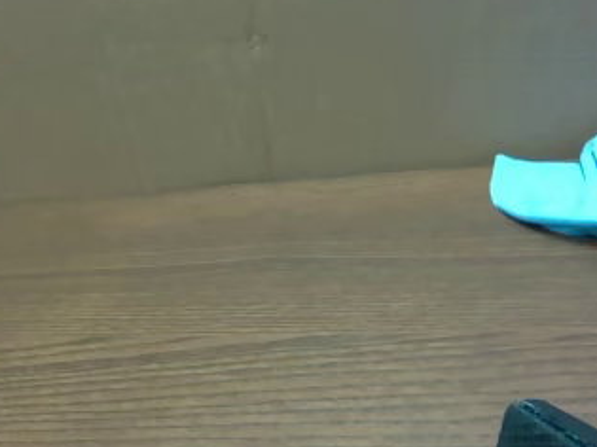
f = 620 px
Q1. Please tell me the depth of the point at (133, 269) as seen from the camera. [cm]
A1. 51.4 cm

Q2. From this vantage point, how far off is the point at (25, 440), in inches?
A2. 13.7 in

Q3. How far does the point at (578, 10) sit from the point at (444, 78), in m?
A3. 0.119 m

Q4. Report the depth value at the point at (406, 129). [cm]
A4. 61.4 cm

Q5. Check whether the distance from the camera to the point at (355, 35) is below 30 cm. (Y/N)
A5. N

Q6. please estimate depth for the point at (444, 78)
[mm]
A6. 588 mm

